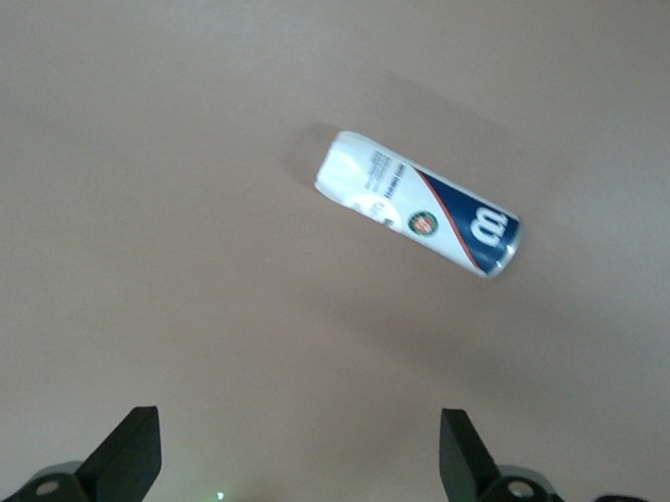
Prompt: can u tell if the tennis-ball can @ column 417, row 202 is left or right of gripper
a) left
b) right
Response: b

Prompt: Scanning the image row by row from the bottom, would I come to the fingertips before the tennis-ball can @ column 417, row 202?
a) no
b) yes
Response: b

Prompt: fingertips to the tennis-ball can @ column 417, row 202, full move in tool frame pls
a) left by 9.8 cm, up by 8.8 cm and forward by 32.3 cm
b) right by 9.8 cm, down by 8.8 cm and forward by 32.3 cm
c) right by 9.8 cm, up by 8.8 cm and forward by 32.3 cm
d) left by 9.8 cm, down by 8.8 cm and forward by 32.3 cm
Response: c

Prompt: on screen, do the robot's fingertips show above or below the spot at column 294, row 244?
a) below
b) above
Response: a

